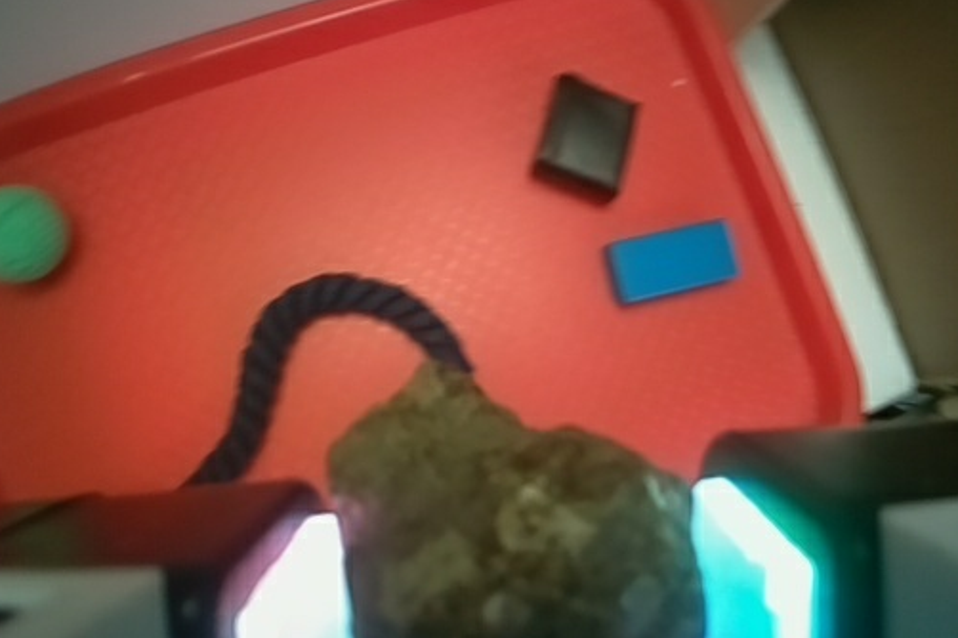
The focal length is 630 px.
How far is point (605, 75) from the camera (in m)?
0.309
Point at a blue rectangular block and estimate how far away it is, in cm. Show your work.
Location: (670, 262)
Opposite edges: (666, 232), (679, 296)
Size in pixels = sqrt((679 - 666)^2 + (296 - 232)^2) = 65 px
True size: about 3.0 cm
Distance = focal length * true size / size in pixels = 630 * 3.0 / 65 = 29.1 cm
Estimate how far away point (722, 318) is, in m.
0.308
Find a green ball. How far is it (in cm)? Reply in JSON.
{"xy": [16, 235], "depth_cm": 24.7}
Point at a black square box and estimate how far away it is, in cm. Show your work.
Location: (584, 140)
Opposite edges: (572, 183), (603, 90)
Size in pixels = sqrt((603 - 572)^2 + (183 - 90)^2) = 98 px
True size: about 4.5 cm
Distance = focal length * true size / size in pixels = 630 * 4.5 / 98 = 28.9 cm
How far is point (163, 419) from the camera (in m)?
0.270
